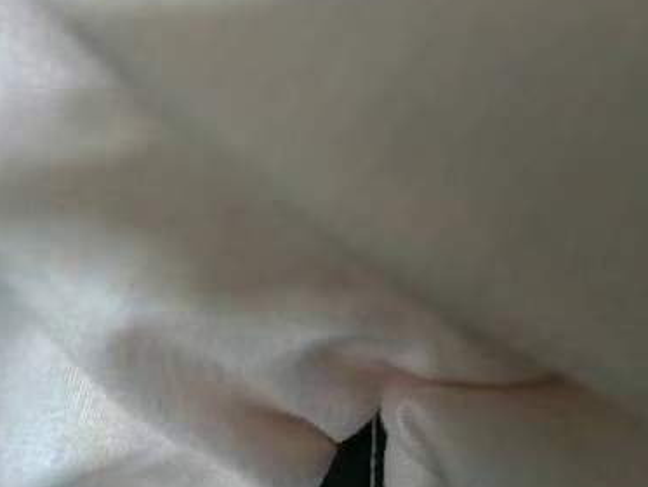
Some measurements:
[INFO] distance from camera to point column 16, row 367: 3.7 inches.
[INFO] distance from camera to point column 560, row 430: 2.7 inches.
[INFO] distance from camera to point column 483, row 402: 2.8 inches.
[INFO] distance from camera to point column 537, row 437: 2.6 inches.
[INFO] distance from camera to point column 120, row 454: 3.6 inches.
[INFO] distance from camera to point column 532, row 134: 3.2 inches.
